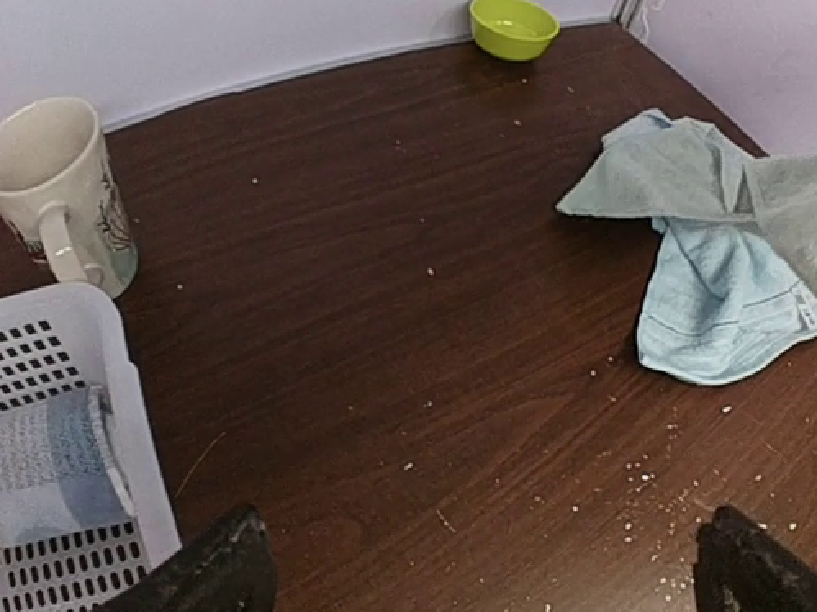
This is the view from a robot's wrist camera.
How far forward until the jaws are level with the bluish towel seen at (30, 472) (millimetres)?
88mm
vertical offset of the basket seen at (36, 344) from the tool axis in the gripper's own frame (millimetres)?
63mm down
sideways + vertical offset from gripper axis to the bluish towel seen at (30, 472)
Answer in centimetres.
25cm left and 11cm down
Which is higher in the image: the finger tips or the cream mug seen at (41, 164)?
The cream mug seen at (41, 164)
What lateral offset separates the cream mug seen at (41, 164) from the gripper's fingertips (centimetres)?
31cm left
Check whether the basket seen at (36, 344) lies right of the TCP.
No
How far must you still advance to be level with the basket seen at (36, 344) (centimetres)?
14cm
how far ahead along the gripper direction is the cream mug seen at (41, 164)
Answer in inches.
9in
